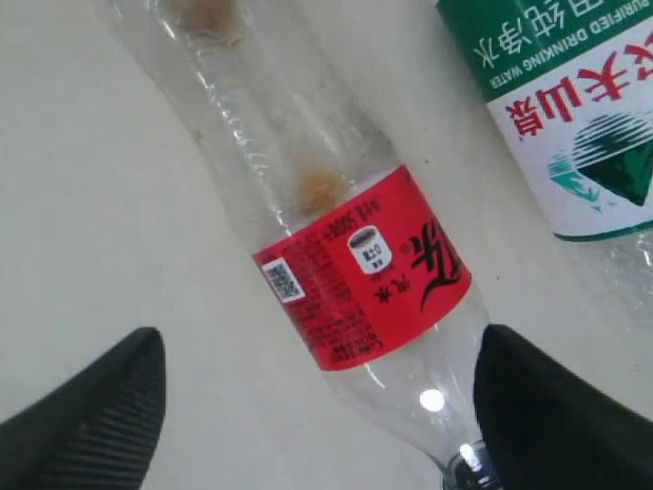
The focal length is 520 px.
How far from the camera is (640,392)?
8.61 inches

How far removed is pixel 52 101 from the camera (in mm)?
214

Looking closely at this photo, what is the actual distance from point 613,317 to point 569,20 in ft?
0.41

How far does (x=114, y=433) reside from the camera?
0.253 ft

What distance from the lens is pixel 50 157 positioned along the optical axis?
8.54 inches

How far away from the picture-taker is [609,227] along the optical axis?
15.9 cm

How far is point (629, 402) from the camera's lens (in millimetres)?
220

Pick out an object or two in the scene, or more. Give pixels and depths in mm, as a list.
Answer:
- red-label bottle [359,267]: 156 mm
- green-label bottle [558,131]: 158 mm

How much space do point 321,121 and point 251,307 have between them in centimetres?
8.3

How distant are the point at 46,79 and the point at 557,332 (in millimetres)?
234

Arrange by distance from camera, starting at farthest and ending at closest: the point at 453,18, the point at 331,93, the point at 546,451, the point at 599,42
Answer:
the point at 331,93 > the point at 453,18 > the point at 599,42 > the point at 546,451

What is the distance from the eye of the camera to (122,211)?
219 mm

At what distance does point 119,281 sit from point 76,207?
0.117ft

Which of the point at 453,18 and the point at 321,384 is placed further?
the point at 321,384

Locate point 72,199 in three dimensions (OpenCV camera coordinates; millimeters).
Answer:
(-107, -19, 219)

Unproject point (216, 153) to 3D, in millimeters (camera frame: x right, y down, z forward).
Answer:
(-45, -38, 214)

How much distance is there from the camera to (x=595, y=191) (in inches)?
6.22

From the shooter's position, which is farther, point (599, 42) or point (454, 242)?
point (454, 242)
